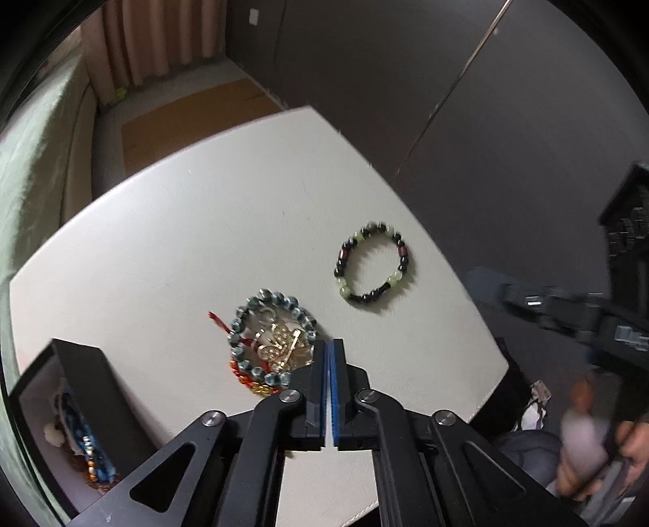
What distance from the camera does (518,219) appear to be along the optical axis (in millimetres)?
389

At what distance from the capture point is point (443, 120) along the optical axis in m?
0.41

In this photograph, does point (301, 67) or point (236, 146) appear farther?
point (301, 67)

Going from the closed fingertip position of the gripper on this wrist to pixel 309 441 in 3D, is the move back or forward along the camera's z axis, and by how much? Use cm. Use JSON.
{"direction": "back", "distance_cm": 6.5}

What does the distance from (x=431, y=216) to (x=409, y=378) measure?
0.53 meters

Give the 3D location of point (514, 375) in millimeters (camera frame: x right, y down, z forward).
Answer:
(456, 229, 447)

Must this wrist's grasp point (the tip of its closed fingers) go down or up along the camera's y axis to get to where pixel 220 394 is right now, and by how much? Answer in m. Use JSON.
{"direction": "down", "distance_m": 0.041}

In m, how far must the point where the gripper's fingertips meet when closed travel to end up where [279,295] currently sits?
0.06

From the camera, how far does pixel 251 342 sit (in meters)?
0.16

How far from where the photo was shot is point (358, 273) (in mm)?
191

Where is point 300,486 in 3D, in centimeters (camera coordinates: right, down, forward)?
(-1.8, 14.3, 13.1)

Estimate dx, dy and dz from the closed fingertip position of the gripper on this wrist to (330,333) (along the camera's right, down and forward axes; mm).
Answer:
(3, 2, 42)

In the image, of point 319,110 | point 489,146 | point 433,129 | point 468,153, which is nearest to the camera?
point 489,146

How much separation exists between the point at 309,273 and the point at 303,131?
0.16 metres

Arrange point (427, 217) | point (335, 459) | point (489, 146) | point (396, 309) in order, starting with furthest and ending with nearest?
point (427, 217) → point (489, 146) → point (396, 309) → point (335, 459)

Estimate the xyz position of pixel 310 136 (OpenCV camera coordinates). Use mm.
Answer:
(-17, -150, 227)

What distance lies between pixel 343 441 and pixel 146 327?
0.16 m

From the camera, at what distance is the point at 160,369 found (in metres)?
0.14

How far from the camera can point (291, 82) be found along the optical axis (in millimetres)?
733

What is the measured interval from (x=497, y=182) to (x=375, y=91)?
38.3 cm

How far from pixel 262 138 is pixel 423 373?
259mm

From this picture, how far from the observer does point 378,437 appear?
6.2cm

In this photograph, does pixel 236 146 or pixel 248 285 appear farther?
pixel 236 146

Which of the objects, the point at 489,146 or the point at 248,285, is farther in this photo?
the point at 489,146

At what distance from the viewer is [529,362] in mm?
483

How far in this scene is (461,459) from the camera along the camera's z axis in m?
0.05

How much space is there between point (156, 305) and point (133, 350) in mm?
39
